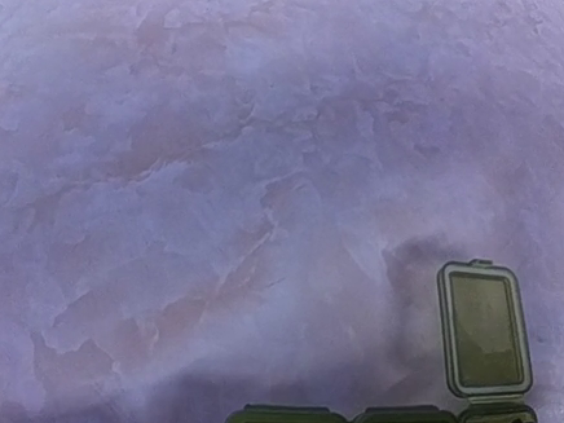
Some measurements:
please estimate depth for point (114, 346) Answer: 11.4 cm
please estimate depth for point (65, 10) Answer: 16.8 cm
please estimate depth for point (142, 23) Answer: 17.3 cm
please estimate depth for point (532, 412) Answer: 10.7 cm
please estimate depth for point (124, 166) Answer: 14.1 cm
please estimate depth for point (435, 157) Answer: 17.4 cm
